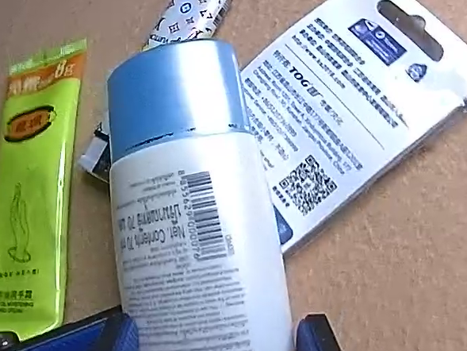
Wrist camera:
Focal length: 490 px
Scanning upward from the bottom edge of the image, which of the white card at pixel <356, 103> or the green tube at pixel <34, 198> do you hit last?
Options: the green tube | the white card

the white card

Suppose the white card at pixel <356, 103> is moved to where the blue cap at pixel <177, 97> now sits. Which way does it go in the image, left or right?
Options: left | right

left

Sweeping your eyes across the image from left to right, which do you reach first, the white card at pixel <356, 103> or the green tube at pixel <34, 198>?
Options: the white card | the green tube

the green tube

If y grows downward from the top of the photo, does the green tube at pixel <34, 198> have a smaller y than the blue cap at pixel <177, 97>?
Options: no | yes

no

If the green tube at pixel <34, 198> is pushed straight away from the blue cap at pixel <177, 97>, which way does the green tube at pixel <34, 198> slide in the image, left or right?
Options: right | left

left

